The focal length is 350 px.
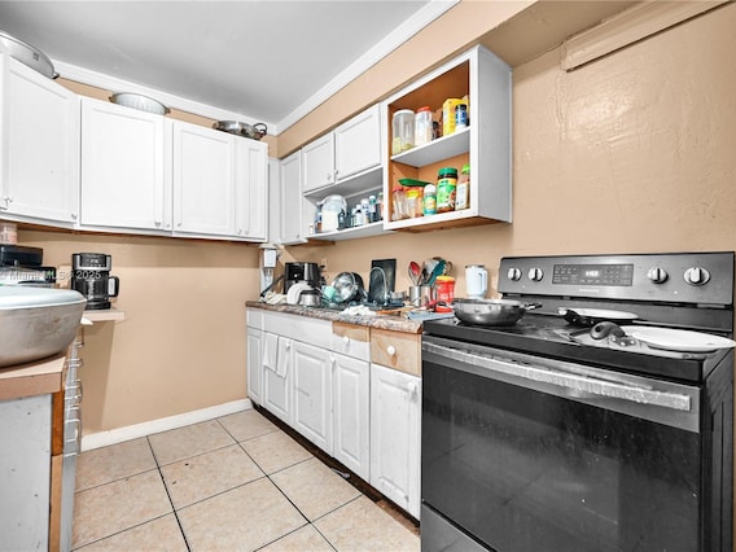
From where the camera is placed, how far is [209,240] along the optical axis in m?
2.62

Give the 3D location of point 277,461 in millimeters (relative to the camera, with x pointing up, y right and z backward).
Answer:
(-1111, -543, -2048)

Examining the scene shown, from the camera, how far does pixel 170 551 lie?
4.52 ft

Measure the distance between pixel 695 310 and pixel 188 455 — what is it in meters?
2.57

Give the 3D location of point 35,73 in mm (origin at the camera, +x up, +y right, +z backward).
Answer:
(1041, -1709, -1692)

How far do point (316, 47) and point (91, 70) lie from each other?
1500 mm

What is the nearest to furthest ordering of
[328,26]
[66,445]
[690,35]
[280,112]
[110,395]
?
[66,445], [690,35], [328,26], [110,395], [280,112]

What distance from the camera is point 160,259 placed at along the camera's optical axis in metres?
2.49

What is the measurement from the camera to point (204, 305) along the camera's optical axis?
2692mm

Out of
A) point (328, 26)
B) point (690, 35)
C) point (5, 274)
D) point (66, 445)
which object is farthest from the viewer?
point (328, 26)

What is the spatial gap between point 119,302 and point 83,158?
3.12ft

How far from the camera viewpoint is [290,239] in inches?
110

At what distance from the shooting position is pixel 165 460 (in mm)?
2052

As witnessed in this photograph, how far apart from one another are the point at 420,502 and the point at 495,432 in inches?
20.4

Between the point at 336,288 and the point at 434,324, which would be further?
the point at 336,288

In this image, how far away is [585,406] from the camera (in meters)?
0.88

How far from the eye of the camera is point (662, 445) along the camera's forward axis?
0.78m

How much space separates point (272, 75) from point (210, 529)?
2578mm

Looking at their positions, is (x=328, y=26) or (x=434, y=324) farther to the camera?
(x=328, y=26)

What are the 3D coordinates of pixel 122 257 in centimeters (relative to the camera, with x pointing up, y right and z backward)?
(13, -172, -233)

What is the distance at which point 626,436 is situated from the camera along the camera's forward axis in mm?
828

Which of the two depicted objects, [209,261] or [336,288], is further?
[209,261]

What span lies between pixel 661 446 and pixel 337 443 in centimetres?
146
